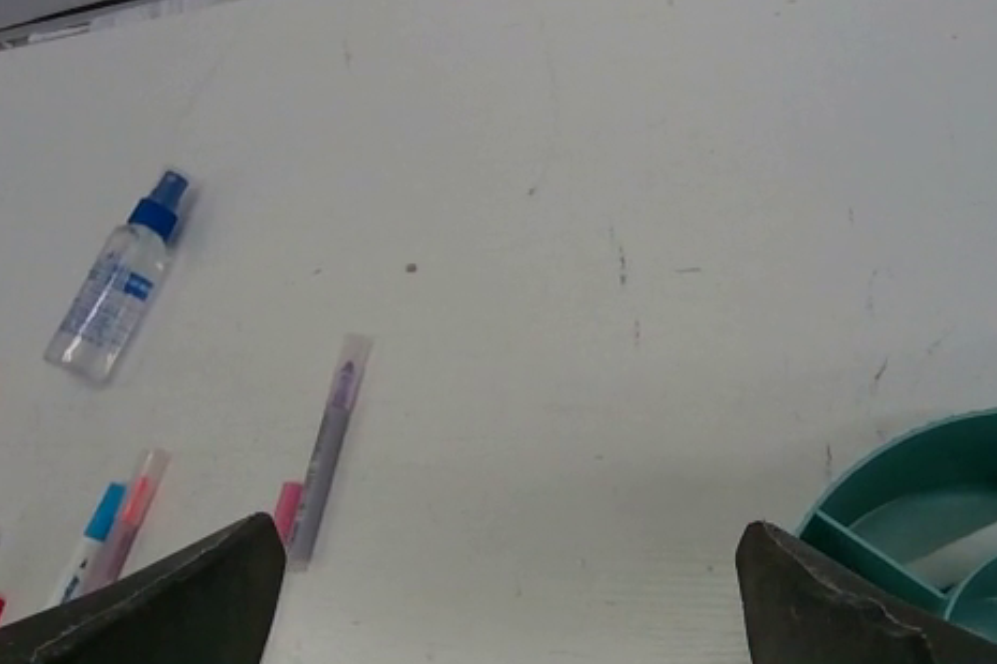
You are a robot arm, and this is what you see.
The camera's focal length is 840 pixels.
How long is the small blue-capped bottle physically? No need to be exact.
about 128mm

